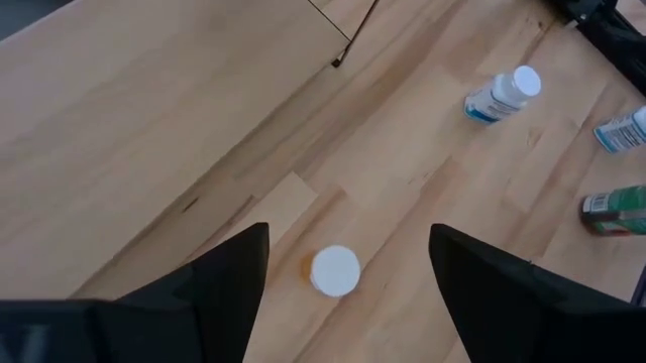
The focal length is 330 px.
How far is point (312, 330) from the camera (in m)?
0.340
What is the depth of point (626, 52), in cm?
54.2
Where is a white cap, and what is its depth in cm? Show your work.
Position in the image: (335, 273)
Edge pixels: (329, 296), (341, 246)
Size in pixels = √((341 - 329)² + (296 - 246)²) = 51 px
Real size ≈ 4.5 cm
Distance = focal length × real size / size in pixels = 330 × 4.5 / 51 = 29.1 cm
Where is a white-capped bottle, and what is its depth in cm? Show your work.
Position in the image: (499, 100)
Edge pixels: (492, 80), (514, 112)
Size in pixels = √((514 - 492)² + (112 - 80)²) = 39 px
Real size ≈ 4.8 cm
Distance = focal length × real size / size in pixels = 330 × 4.8 / 39 = 40.6 cm
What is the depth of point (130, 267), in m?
0.308
